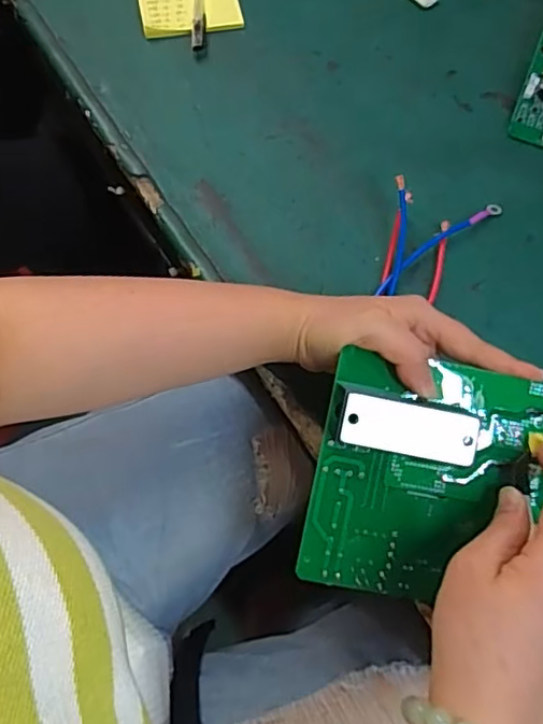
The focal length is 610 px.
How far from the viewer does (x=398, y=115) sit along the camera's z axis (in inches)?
20.64

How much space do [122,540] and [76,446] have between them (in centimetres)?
8.3

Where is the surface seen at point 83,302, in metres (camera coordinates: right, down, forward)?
(-0.113, -0.037, 0.365)

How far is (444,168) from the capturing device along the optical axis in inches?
20.02

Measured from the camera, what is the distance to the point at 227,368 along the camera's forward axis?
0.400m

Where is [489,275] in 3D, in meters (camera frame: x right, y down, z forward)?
(0.172, -0.069, 0.480)

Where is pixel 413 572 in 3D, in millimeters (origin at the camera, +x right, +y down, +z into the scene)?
(84, 121, 388)

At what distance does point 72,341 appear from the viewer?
0.355m

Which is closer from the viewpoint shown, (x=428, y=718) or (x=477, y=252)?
(x=428, y=718)

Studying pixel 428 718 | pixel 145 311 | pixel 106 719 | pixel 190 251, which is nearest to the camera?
pixel 106 719

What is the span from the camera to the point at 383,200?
0.488m

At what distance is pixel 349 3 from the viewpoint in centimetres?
56.9

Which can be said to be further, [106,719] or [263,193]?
[263,193]

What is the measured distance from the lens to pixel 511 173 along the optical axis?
0.511 m

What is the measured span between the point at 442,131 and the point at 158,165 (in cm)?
25.3

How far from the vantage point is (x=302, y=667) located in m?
0.476

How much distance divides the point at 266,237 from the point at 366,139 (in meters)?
0.130

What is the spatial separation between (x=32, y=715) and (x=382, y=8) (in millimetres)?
615

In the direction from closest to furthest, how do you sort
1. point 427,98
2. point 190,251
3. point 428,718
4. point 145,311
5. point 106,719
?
point 106,719 → point 428,718 → point 145,311 → point 190,251 → point 427,98

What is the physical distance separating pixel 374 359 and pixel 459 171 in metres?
0.230

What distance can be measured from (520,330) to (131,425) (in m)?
0.313

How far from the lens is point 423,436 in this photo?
359 millimetres
